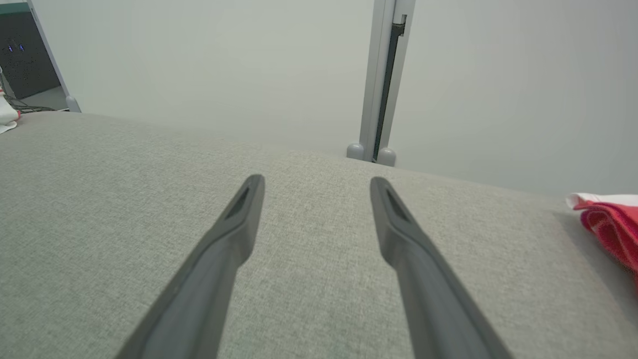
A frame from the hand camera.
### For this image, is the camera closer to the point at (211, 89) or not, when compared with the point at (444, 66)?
no

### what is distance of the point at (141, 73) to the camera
68.8 cm

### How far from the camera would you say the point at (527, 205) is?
25.4 cm

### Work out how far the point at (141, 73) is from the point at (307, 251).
75.7 cm

